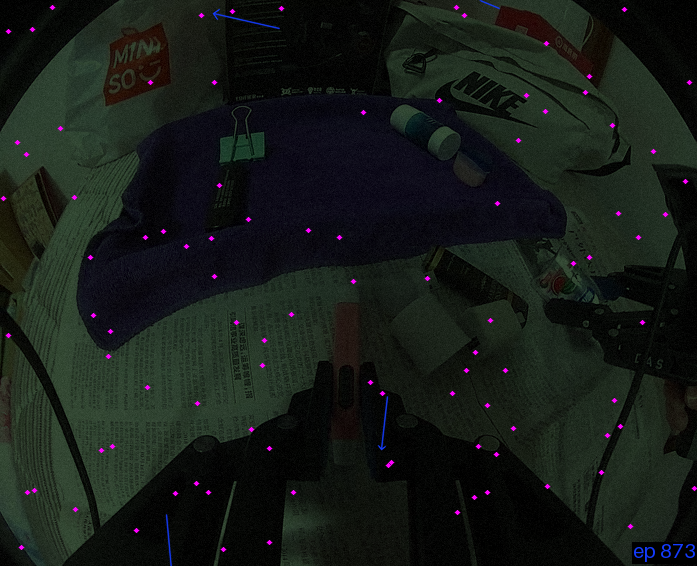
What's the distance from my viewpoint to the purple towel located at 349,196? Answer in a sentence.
The camera depth at the purple towel located at 349,196 is 7.3 inches.
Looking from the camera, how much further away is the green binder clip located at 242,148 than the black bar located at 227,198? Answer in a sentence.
Subtracting the depth of the black bar located at 227,198 from that of the green binder clip located at 242,148 gives 1.3 inches.
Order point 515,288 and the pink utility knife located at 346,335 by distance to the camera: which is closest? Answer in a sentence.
Of point 515,288 and the pink utility knife located at 346,335, the one in front from the camera's view is the pink utility knife located at 346,335.
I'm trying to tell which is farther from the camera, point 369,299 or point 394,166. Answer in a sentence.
Out of point 369,299 and point 394,166, the one further from the camera is point 394,166.
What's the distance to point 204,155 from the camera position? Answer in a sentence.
From the lens, point 204,155 is about 8.0 inches away.
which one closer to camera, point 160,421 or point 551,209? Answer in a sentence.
Point 160,421 and point 551,209 differ in depth, and the closer of them is point 160,421.
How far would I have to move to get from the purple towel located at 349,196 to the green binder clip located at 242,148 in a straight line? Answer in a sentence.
distance from the purple towel located at 349,196 to the green binder clip located at 242,148 is roughly 4.3 inches
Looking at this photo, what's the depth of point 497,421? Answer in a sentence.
The range from the camera to point 497,421 is 4.5 inches.
